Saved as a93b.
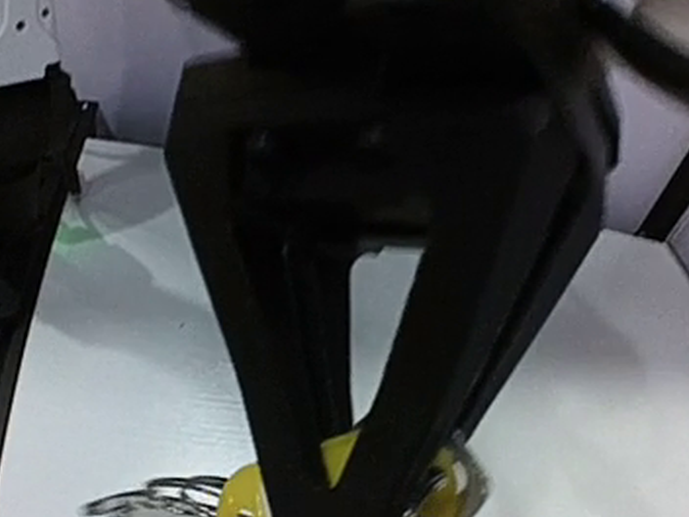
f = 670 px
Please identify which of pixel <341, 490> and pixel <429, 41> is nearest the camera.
pixel <429, 41>
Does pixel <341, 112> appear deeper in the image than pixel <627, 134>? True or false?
false
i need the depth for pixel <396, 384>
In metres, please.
0.093
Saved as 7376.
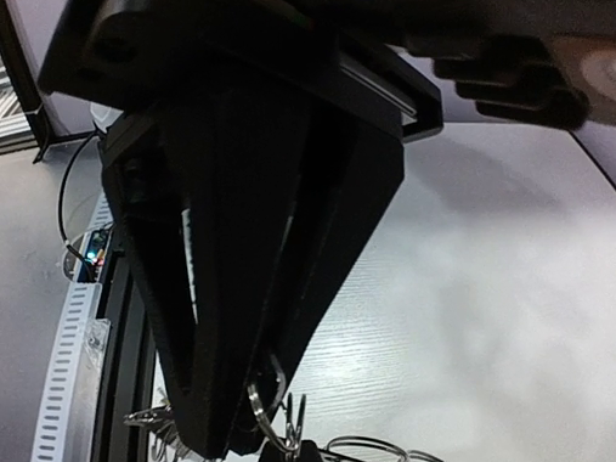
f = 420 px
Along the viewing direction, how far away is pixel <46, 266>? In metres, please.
0.472
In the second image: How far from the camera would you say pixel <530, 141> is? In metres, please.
0.660
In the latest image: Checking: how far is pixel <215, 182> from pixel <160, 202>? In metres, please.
0.043
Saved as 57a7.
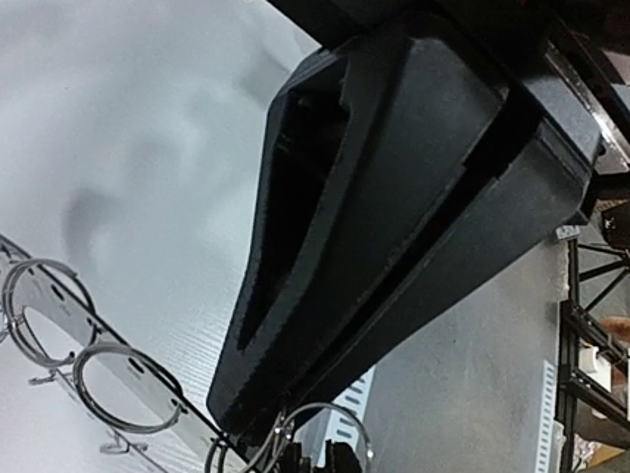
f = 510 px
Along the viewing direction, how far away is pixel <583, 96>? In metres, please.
0.092
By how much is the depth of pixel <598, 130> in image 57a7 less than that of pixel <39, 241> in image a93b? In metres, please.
0.386
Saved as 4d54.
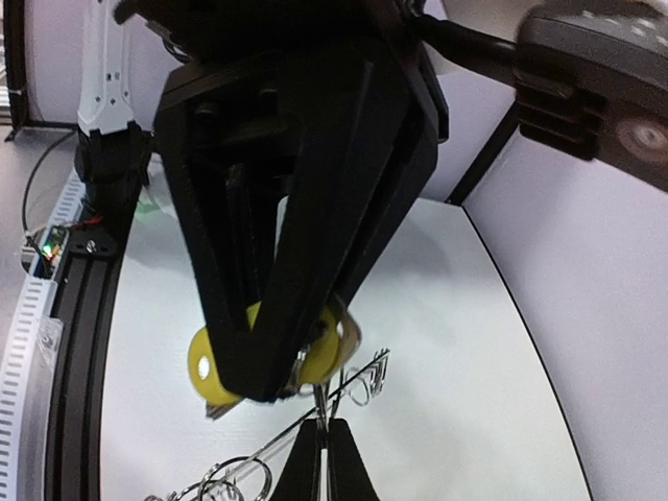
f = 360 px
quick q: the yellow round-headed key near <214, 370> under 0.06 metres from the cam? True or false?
false
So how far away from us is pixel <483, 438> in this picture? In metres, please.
0.423
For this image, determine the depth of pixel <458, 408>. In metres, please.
0.447
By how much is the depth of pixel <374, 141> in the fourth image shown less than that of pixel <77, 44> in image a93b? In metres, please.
0.543
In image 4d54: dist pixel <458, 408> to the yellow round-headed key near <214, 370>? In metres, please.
0.464
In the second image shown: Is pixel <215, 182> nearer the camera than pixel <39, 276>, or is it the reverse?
pixel <215, 182>
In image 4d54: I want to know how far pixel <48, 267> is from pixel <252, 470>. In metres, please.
0.345
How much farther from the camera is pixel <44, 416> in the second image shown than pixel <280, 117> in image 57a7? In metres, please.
0.222
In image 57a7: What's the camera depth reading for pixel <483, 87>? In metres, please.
0.075
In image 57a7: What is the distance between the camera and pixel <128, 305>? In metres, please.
0.349
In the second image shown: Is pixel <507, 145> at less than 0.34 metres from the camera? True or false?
false
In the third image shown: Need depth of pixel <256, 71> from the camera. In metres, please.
0.493
